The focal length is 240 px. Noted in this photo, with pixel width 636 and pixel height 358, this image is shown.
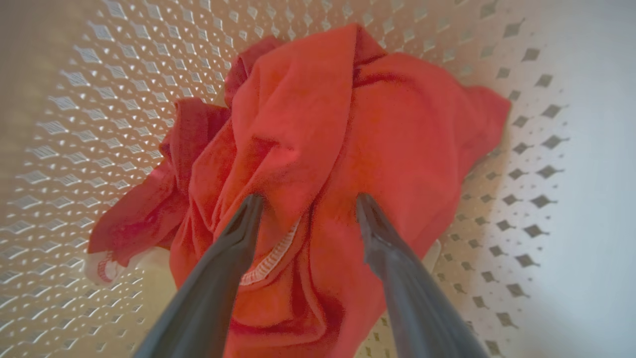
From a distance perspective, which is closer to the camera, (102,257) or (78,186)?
(78,186)

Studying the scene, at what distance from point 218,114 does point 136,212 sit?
86 millimetres

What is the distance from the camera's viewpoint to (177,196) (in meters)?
0.171

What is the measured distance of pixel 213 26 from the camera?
140 millimetres

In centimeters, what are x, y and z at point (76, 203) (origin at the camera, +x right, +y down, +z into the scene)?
(-13.4, 1.8, 13.1)

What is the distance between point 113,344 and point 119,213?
0.302 feet

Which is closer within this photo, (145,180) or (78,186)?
(78,186)

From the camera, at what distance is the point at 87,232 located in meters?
0.140

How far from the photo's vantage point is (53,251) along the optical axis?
12.4 cm

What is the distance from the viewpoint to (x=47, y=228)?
11.9 centimetres

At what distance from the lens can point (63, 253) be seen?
0.424 feet

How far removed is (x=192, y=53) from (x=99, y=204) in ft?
0.351

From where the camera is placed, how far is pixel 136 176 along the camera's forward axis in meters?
0.160

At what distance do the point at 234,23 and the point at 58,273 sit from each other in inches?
6.87

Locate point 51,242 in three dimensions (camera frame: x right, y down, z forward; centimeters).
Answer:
(-14.2, 3.8, 12.2)

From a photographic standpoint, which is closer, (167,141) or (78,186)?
(78,186)

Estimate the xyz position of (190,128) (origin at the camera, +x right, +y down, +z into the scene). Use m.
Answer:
(-0.084, -0.029, 0.162)

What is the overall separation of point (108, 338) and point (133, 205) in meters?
0.092

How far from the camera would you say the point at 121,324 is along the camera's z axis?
0.542 ft

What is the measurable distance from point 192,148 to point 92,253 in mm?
88

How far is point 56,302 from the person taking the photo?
0.421 ft
